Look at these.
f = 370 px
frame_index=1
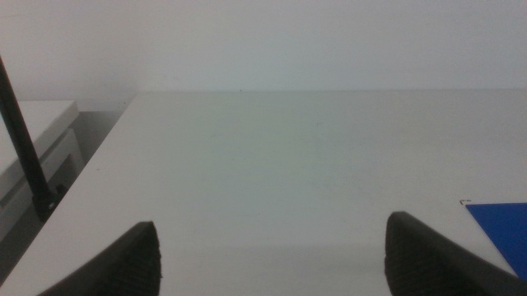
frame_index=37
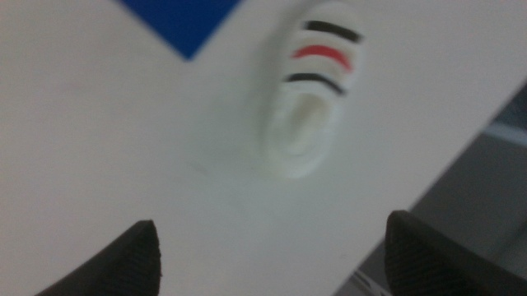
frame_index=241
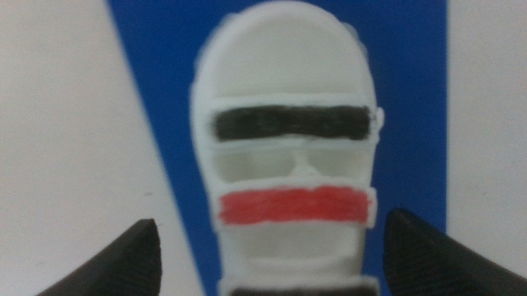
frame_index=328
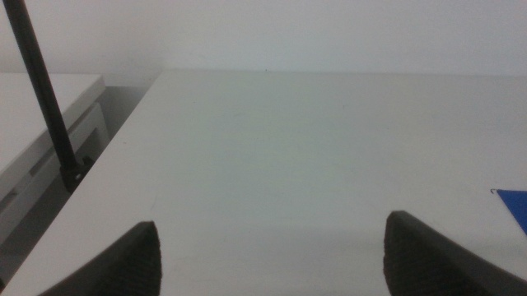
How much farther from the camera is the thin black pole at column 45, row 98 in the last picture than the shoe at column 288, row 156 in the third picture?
286 millimeters.
